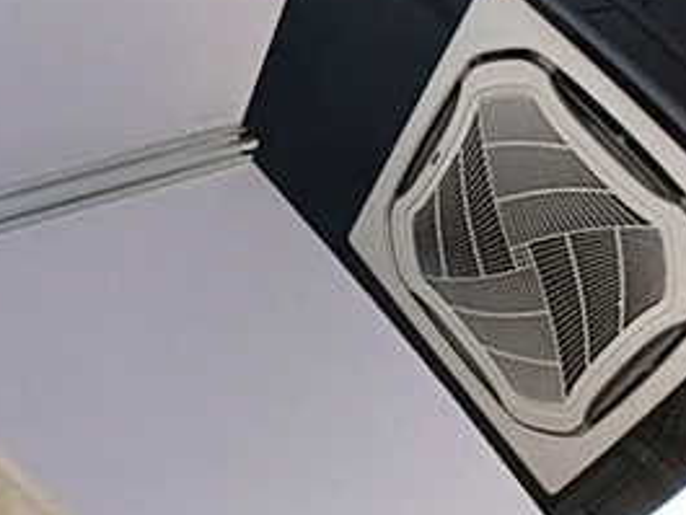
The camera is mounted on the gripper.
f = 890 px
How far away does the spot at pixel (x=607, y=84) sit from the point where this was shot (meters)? 1.85
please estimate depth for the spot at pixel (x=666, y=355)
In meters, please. 1.88
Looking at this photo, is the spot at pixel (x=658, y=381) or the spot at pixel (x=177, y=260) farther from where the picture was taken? spot at pixel (x=658, y=381)
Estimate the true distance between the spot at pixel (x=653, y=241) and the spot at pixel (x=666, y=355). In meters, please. 0.25
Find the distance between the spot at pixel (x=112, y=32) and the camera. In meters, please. 0.72
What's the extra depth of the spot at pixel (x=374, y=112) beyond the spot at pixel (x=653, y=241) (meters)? 0.88
